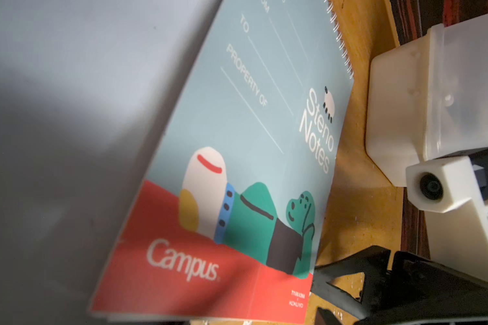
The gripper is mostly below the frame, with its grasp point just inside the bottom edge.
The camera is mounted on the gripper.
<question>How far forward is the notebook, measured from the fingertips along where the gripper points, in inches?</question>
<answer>0.6 in</answer>
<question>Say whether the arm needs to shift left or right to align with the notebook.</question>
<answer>Left</answer>
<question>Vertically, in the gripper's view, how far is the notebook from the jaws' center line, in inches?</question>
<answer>0.9 in up</answer>
